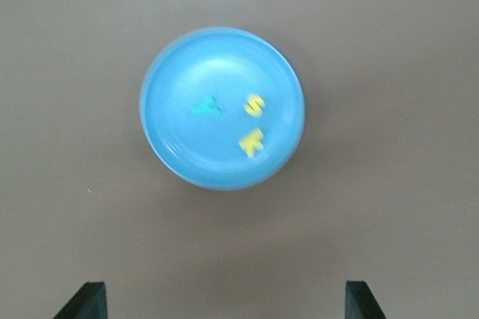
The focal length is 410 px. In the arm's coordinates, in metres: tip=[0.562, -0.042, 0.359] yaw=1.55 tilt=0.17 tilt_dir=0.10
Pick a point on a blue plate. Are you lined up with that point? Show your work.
Blue plate: pixel (223, 105)
Where the gripper would land: (238, 112)
Gap right in the image ~ -0.019 m
Gap up in the image ~ 0.010 m
Image right, in the arm's axes = (cos(yaw), sin(yaw)) = (cos(1.55), sin(1.55)) = (0.021, 1.000)
Image up, in the arm's axes = (-sin(yaw), cos(yaw)) = (-1.000, 0.021)
Move = gap right * image right + gap up * image up = -0.019 * (0.021, 1.000) + 0.010 * (-1.000, 0.021) = (-0.010, -0.019) m
Goal = tip + move = (0.562, -0.042) + (-0.010, -0.019) = (0.552, -0.061) m
Length of the move = sqrt((-0.010)**2 + (-0.019)**2) = 0.021 m
Lined up (within 0.02 m)? 0.021 >= 0.02, so no
